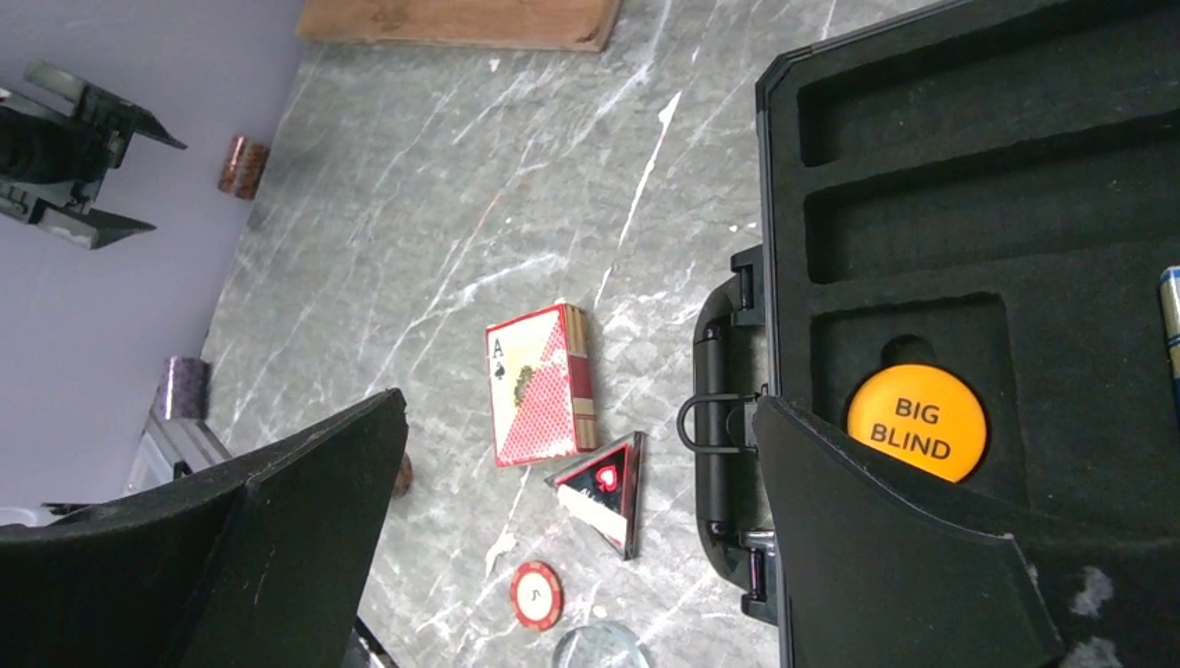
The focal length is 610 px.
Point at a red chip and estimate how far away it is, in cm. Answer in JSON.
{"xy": [535, 592], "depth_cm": 36.5}
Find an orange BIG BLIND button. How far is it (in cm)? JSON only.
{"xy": [916, 411], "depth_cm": 23.3}
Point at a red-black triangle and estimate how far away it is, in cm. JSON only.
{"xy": [600, 476], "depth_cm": 34.7}
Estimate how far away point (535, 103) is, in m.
0.44
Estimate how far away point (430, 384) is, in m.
0.45
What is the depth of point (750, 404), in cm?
27.5
